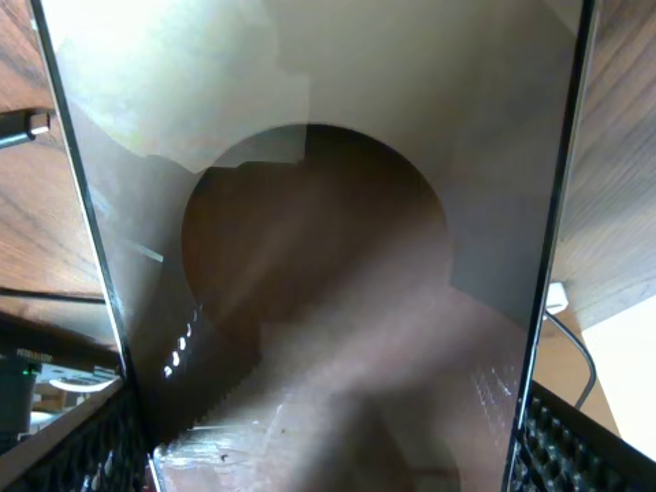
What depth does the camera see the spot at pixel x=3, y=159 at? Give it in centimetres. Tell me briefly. Somewhere near 19.2 centimetres.
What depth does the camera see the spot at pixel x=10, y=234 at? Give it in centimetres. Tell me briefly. Somewhere near 25.0 centimetres.
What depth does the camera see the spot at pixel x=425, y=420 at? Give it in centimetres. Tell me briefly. Somewhere near 8.5 centimetres.
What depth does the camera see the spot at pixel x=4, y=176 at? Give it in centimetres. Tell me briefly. Somewhere near 20.3 centimetres.
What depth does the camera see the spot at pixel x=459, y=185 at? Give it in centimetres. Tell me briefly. Somewhere near 6.8 centimetres.
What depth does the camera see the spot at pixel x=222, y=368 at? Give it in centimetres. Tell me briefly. Somewhere near 8.4 centimetres.
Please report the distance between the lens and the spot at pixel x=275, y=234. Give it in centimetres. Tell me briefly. 7.5 centimetres or so.
